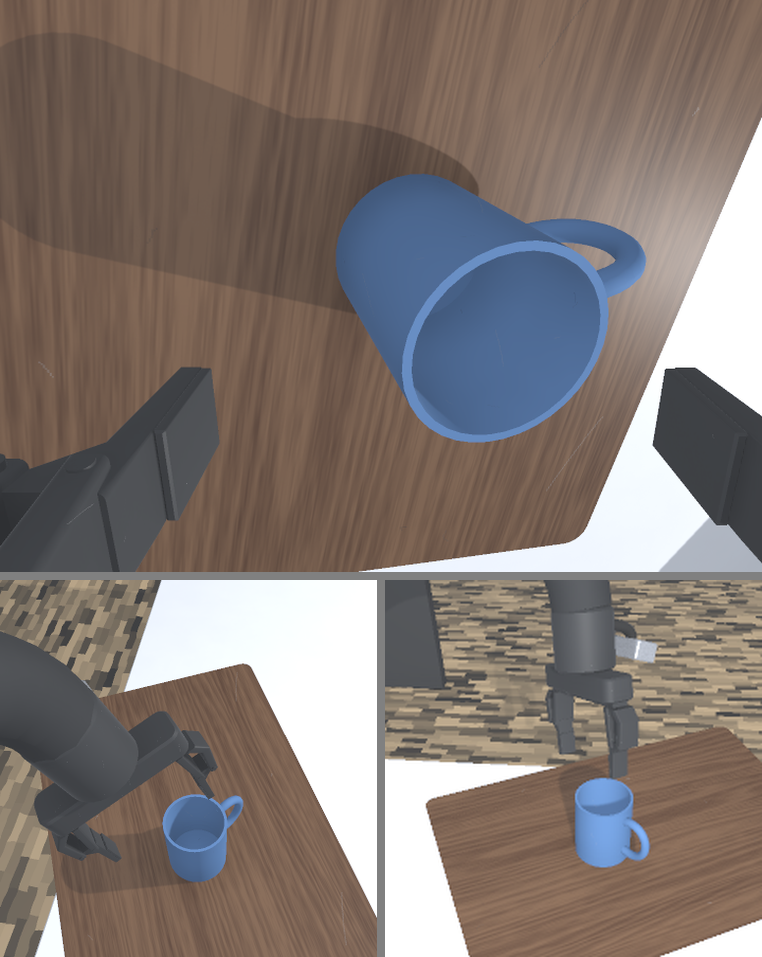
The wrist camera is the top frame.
1. the mug less than 8 centimeters from the end effector fingertips
(Y/N)
N
